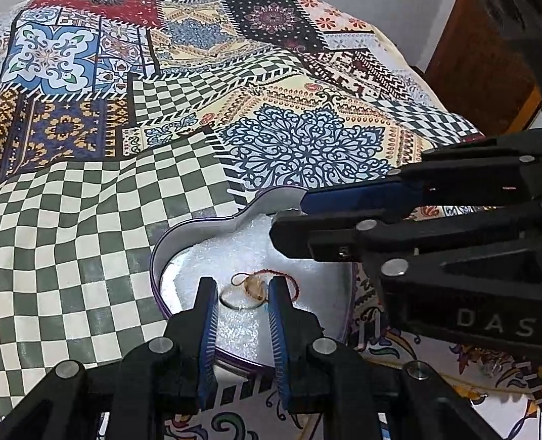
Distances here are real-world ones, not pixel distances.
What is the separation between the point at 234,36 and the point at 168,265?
1.599ft

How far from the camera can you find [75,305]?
0.142 metres

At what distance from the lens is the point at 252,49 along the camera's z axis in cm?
39.3

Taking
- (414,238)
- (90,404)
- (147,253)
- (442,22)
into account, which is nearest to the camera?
(90,404)

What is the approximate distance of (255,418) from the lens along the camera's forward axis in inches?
5.19

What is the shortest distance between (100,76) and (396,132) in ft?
1.069

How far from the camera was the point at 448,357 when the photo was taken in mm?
128

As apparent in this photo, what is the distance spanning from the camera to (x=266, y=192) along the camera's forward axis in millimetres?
165

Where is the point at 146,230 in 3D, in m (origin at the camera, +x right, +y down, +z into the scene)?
(-0.074, 0.006, 0.175)

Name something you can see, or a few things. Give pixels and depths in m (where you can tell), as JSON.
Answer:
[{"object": "wooden door", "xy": [482, 76], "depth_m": 1.396}, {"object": "patchwork bedspread", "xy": [52, 237], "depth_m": 0.156}, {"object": "heart-shaped tin", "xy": [164, 247], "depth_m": 0.143}, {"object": "thin gold ring", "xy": [244, 296]}, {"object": "red thread", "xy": [287, 275]}]

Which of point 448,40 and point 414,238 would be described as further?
point 448,40

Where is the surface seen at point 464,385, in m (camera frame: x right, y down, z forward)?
(0.100, 0.085, 0.119)

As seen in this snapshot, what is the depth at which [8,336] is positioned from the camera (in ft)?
0.370

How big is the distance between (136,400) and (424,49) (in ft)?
7.918

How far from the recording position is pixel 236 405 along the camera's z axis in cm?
13.5

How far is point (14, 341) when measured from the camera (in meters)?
0.113

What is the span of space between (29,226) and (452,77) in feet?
7.171

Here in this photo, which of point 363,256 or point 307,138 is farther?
point 307,138
